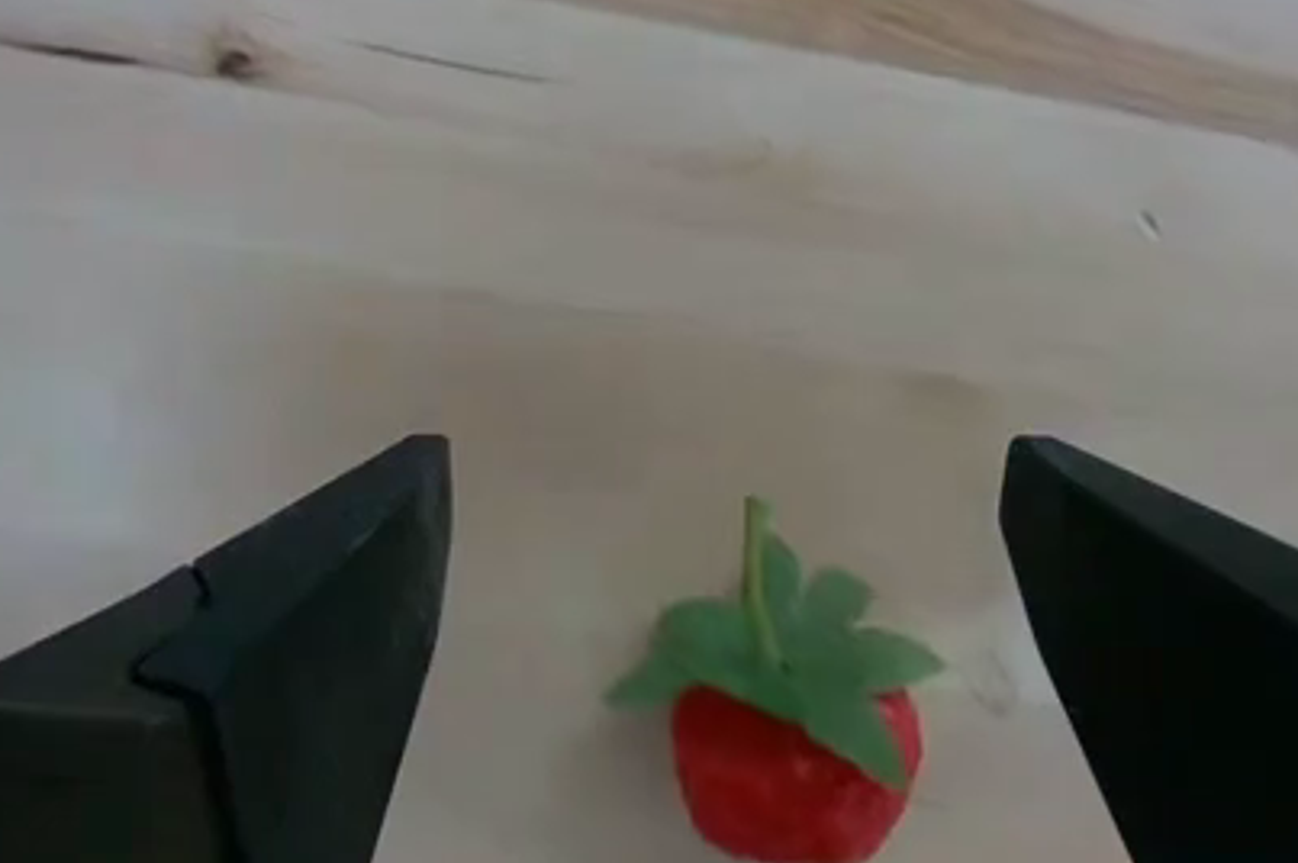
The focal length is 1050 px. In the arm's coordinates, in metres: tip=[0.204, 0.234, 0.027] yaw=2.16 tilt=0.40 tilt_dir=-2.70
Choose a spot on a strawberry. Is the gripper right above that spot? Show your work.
Strawberry: at (781, 674)
Where the gripper would land: (710, 454)
Offset right in the picture ≈ 0.007 m
Offset up in the picture ≈ -0.026 m
Picture right, in the arm's axes = (cos(yaw), sin(yaw)) = (cos(2.16), sin(2.16)) = (-0.556, 0.831)
Picture up, in the arm's axes = (-sin(yaw), cos(yaw)) = (-0.831, -0.556)
Move = offset right × picture right + offset up × picture up = 0.007 × (-0.556, 0.831) + (-0.026) × (-0.831, -0.556) = (0.018, 0.020) m
Target = tip + move = (0.204, 0.234) + (0.018, 0.020) = (0.222, 0.254) m
Distance to move = √(0.018² + 0.020²) = 0.027 m
Lined up (within 0.02 m)? 0.027 ≥ 0.02, so no
